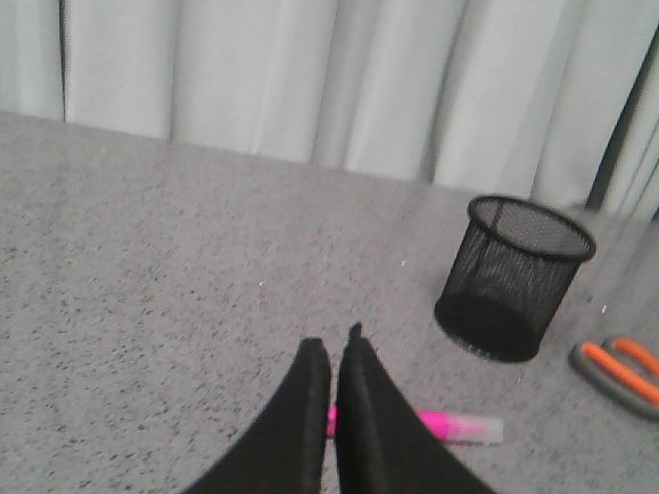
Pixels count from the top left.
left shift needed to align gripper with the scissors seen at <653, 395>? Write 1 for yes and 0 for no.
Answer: 0
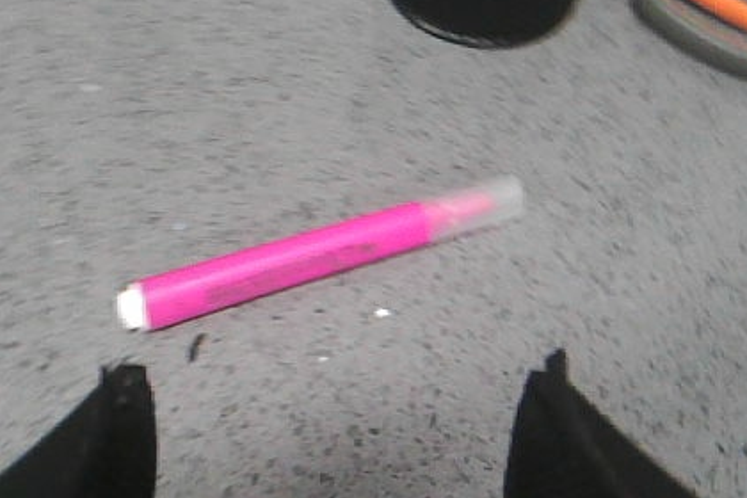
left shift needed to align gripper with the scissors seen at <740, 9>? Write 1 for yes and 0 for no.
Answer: 0
